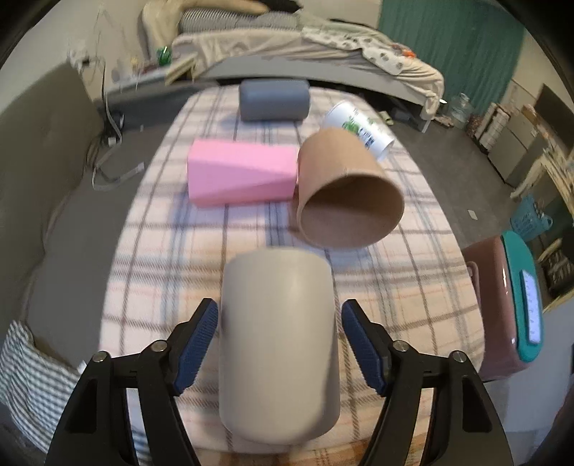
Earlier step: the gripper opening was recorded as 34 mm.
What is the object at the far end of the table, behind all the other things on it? A dark blue-grey block
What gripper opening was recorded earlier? 34 mm
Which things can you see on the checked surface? There is a pink block, a dark blue-grey block, a brown cup-like object, a pale grey rounded object and a small white cylinder.
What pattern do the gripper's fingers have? They have a mottled brown and black tortoiseshell pattern.
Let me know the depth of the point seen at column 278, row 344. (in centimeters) About 9 cm
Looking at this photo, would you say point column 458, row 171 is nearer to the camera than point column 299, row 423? Nope
